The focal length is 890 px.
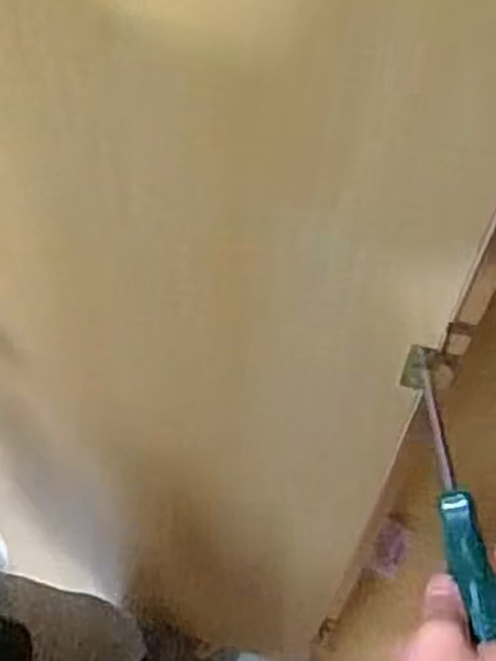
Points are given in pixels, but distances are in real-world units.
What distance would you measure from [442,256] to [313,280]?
85 mm

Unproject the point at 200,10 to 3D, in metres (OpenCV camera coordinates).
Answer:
(-0.022, -0.144, 0.407)

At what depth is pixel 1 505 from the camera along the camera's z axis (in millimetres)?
886

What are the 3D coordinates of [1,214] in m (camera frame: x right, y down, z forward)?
(-0.157, -0.074, 0.567)

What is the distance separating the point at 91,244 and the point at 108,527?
0.40 metres

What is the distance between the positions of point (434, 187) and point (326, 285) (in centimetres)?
10.8

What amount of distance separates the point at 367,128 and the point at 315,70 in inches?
1.61

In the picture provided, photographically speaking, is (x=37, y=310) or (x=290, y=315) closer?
(x=290, y=315)

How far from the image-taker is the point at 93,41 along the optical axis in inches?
17.51

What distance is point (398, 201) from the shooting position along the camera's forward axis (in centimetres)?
47.5

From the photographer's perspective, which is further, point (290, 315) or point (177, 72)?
point (290, 315)

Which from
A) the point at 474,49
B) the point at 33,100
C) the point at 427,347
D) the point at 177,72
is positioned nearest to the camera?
the point at 474,49

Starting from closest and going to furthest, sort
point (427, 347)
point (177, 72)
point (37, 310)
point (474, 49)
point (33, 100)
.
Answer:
point (474, 49) → point (177, 72) → point (33, 100) → point (427, 347) → point (37, 310)

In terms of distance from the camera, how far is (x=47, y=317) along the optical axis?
650 millimetres

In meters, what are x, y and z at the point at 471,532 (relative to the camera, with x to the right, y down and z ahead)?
(0.121, 0.110, 0.483)

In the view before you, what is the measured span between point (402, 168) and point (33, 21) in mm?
199

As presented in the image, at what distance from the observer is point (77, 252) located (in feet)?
1.90

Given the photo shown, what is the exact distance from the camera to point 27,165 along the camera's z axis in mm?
529

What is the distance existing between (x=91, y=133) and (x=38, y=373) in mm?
275

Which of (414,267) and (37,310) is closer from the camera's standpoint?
(414,267)

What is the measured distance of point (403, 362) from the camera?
0.58m

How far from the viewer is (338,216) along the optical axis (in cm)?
49.7

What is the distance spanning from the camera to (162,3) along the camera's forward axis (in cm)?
40.9
